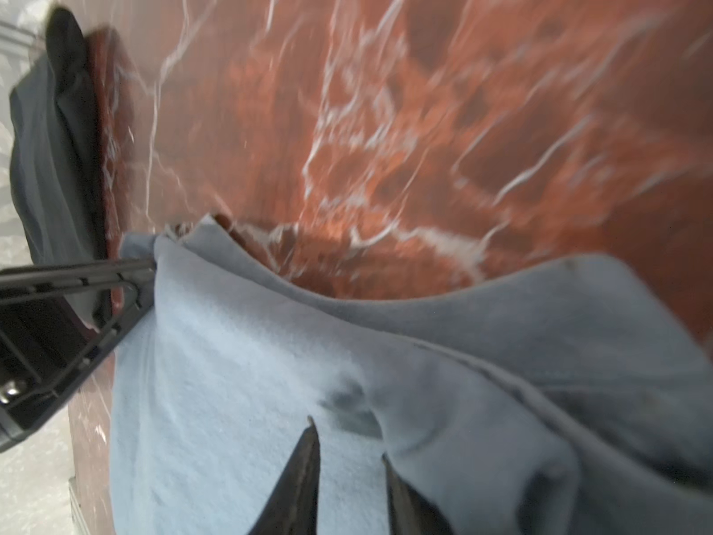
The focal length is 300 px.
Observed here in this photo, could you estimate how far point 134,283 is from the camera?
0.481 feet

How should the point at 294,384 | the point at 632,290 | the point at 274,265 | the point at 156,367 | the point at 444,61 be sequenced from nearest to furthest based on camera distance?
the point at 632,290 < the point at 444,61 < the point at 294,384 < the point at 274,265 < the point at 156,367

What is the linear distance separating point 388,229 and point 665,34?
68mm

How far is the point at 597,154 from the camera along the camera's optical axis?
0.213ft

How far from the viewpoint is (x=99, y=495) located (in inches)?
16.33

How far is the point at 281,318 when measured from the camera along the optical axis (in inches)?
4.39

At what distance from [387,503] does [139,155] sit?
251 mm

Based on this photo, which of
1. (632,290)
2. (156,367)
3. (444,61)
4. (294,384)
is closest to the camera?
(632,290)

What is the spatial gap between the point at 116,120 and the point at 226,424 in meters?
0.243

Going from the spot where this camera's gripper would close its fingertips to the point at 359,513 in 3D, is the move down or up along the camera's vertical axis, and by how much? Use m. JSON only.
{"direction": "down", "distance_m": 0.026}

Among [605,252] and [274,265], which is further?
[274,265]

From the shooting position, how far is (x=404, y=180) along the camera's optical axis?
92 mm

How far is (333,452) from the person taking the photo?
0.344ft

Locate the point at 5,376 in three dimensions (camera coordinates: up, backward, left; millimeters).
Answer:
(-42, -120, 145)

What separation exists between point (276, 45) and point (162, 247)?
4.29 inches

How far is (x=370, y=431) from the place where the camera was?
97 mm

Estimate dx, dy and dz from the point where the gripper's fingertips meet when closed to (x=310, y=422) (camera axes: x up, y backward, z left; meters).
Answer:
(-0.002, -0.016, 0.014)

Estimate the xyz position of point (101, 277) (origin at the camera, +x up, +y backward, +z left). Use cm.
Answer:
(-0.5, -13.9, 12.0)

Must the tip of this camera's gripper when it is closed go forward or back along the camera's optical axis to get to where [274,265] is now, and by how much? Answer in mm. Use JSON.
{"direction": "forward", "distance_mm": 39}

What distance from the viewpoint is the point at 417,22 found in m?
0.085

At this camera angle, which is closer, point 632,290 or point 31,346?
point 632,290

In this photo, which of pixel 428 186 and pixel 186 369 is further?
pixel 186 369

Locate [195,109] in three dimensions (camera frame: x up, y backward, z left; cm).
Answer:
(8.0, -16.1, 8.7)

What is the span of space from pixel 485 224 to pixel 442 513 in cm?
6.3

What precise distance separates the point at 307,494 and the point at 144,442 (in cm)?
16.9

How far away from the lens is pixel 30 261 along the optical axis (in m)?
0.504

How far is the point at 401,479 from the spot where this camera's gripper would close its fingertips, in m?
0.028
